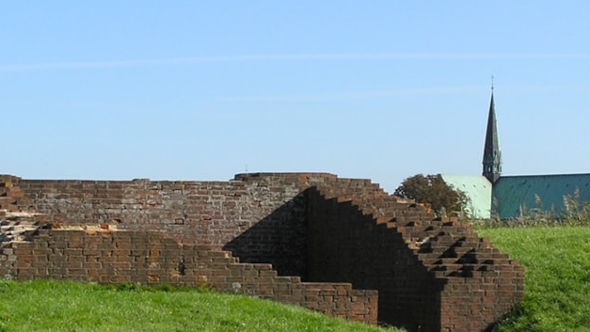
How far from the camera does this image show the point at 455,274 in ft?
56.0

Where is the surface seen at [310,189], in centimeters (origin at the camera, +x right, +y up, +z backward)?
(27, -42, -2090)

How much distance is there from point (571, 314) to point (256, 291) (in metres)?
4.43

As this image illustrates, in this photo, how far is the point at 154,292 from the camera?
15789 mm

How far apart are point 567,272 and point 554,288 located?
0.73m

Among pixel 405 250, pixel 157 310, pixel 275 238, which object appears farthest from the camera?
pixel 275 238

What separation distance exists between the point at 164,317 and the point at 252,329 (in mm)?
1121

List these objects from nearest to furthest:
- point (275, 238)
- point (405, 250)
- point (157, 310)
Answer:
point (157, 310)
point (405, 250)
point (275, 238)

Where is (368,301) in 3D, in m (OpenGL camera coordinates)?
(1.02, -1.89, -16.40)

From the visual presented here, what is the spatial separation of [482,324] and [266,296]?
3120mm

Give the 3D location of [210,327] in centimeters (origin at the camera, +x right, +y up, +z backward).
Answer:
(-101, -192, -1404)

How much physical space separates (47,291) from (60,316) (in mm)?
1365

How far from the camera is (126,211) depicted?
20082 mm

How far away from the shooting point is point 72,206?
19.8 m

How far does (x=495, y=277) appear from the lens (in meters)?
17.0

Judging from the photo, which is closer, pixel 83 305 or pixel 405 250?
pixel 83 305

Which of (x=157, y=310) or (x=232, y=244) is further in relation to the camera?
(x=232, y=244)

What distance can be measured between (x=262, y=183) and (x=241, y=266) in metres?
4.45

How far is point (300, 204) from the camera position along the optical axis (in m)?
21.0

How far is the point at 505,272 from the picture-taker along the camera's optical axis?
17.1 metres

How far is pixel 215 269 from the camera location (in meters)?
16.5

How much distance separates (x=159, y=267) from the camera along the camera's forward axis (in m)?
16.2

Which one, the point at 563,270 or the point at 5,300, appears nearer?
the point at 5,300
